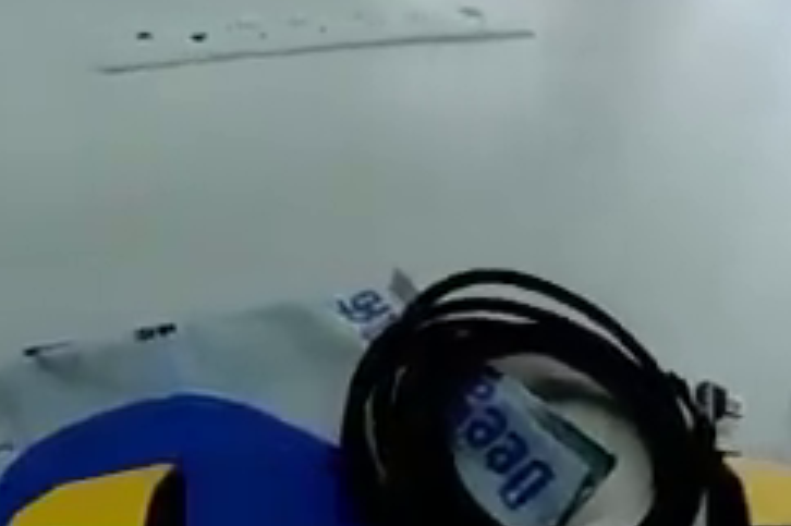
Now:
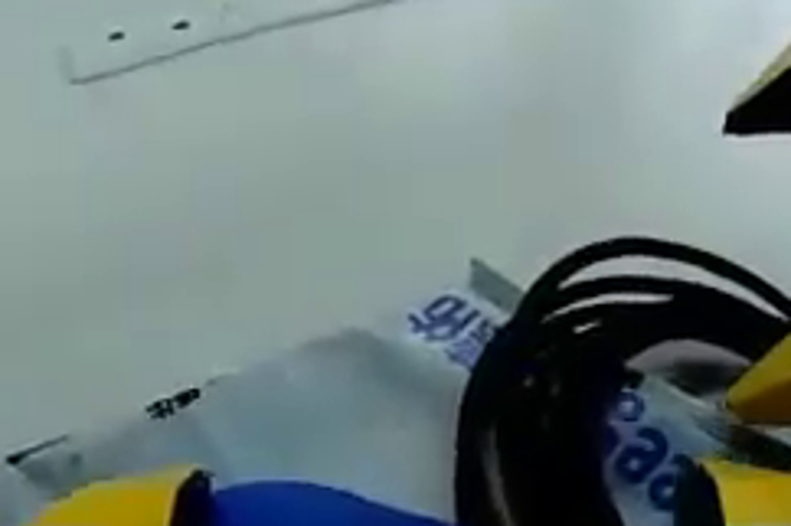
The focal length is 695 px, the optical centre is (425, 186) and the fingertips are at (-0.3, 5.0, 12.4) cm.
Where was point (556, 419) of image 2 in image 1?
[408, 393]
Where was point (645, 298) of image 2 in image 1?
[513, 319]
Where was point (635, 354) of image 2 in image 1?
[495, 358]
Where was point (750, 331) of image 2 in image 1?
[599, 357]
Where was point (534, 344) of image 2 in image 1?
[413, 338]
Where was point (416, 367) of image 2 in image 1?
[338, 338]
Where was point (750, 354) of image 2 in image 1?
[595, 375]
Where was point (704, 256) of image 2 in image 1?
[572, 296]
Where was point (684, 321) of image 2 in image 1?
[543, 341]
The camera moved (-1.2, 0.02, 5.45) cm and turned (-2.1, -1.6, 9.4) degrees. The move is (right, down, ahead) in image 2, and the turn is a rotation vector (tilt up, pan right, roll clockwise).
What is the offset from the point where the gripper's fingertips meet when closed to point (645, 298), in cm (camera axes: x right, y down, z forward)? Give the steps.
Same point in image 1: (513, 319)
Lens distortion: small
Corrected for the turn = (513, 319) rotated by (2.1, 1.6, -9.4) degrees = (551, 276)
Shift in x = 551 − 645 = -94 px
Pixels from centre = 551 − 425 = 126 px
Depth = (focal length × move right − pixels from centre × move ahead) ÷ shift = (695 × (-1.2) − 126 × 5.45) ÷ (-94) = (-834 − 686.7) ÷ (-94) = -1520.7 ÷ (-94) = 16.2 cm
Right of the camera ≈ 5.4 cm
Down from the camera ≈ 2.7 cm
From the fingertips = (right, down, depth) − fingertips = (5.4, 2.7, 16.2) − (-0.3, 5.0, 12.4) = (5.7, -2.3, 3.8) cm
Is that point where the fingertips would close? no
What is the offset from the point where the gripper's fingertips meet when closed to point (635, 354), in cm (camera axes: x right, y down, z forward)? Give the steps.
Same point in image 1: (495, 358)
Lens distortion: too large to triangulate
Estimated depth ≈ 15.2 cm
Right of the camera ≈ 4.8 cm
Down from the camera ≈ 3.9 cm
From the fingertips = (right, down, depth) − fingertips = (4.8, 3.9, 15.2) − (-0.3, 5.0, 12.4) = (5.1, -1.1, 2.8) cm
Is that point where the fingertips would close? no
